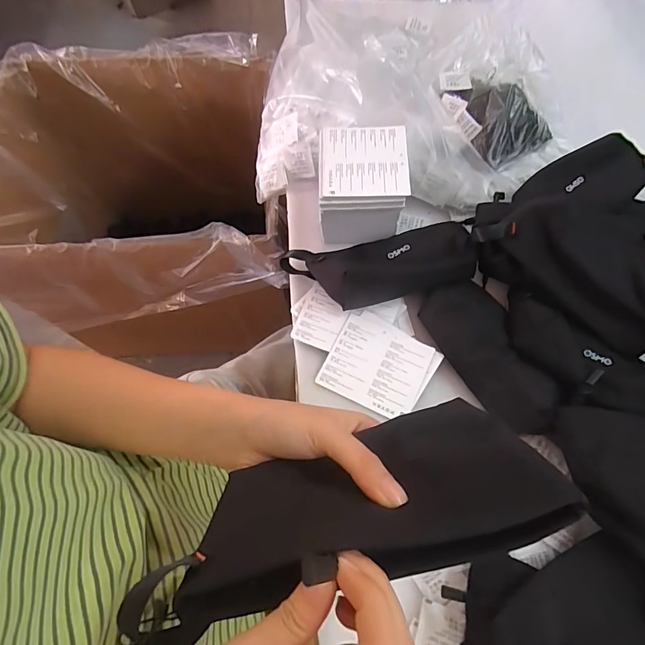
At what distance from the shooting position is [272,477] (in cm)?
24.8

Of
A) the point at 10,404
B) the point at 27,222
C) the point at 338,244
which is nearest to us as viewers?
the point at 10,404

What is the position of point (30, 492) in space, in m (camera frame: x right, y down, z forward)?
(-0.162, 0.094, 0.223)

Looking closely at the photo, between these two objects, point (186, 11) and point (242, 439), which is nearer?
point (242, 439)

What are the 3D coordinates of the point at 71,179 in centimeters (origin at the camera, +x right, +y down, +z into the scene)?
(-68.8, -39.2, 110.2)

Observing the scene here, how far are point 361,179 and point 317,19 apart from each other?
25.9 cm

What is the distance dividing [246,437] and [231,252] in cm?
49.8

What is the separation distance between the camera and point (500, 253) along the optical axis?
0.435m

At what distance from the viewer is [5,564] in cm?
20.0

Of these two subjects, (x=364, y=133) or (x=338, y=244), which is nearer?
(x=364, y=133)

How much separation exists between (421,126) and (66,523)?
0.507 m

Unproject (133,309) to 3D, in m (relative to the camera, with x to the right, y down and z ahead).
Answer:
(-0.408, -0.028, 0.867)

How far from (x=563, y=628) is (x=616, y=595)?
59 mm

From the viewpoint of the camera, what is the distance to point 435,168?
492mm

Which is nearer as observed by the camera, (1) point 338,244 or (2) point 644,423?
(2) point 644,423

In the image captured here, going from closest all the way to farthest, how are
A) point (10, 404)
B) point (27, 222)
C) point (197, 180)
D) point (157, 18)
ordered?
point (10, 404) < point (27, 222) < point (197, 180) < point (157, 18)

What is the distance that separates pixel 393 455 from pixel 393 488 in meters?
0.020

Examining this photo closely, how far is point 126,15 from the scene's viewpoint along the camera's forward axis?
6.442 ft

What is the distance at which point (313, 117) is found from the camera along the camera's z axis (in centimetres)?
51.7

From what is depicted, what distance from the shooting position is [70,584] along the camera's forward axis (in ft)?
0.752

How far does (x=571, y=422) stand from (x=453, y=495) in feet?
0.732

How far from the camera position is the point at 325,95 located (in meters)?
0.501

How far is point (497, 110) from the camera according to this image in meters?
0.483
